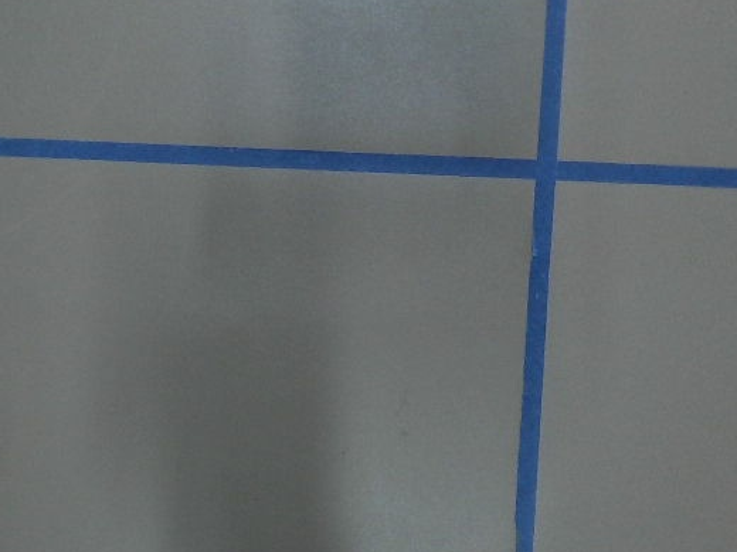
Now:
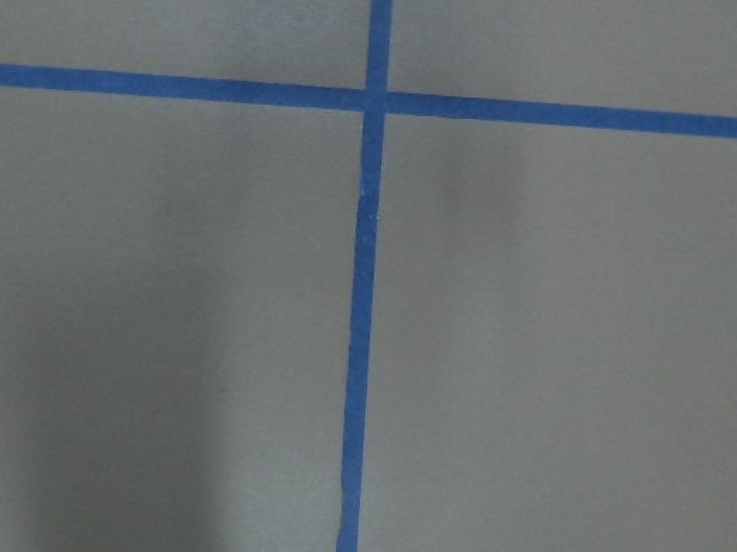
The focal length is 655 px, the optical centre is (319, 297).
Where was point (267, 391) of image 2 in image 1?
[445, 435]
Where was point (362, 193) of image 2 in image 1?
[534, 253]
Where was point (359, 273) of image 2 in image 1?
[531, 327]
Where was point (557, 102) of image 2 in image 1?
[721, 166]
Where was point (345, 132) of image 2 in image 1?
[514, 198]
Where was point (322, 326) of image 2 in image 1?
[497, 376]
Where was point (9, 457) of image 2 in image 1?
[214, 490]
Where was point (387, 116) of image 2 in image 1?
[558, 183]
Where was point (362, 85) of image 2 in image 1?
[532, 156]
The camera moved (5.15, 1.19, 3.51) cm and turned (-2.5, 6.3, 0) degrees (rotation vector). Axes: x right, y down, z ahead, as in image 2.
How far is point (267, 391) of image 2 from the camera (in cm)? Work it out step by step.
Same point in image 1: (445, 435)
Lens distortion: small
Corrected for the turn = (445, 435) rotated by (2.5, -6.3, 0) degrees = (371, 404)
Disparity in x = 371 − 267 = 104 px
Pixels from centre = 371 − 319 = 52 px
Depth = (focal length × move right − pixels from centre × move ahead) ÷ disparity = (655 × 5.15 − 52 × 3.51) ÷ 104 = (3373.25 − 182.52) ÷ 104 = 3190.73 ÷ 104 = 30.7 cm
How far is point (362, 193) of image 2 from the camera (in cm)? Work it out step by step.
Same point in image 1: (534, 253)
Lens distortion: small
Corrected for the turn = (534, 253) rotated by (2.5, -6.3, 0) degrees = (457, 226)
Disparity in x = 457 − 362 = 95 px
Pixels from centre = 457 − 319 = 138 px
Depth = (focal length × move right − pixels from centre × move ahead) ÷ disparity = (655 × 5.15 − 138 × 3.51) ÷ 95 = (3373.25 − 484.38) ÷ 95 = 2888.87 ÷ 95 = 30.4 cm
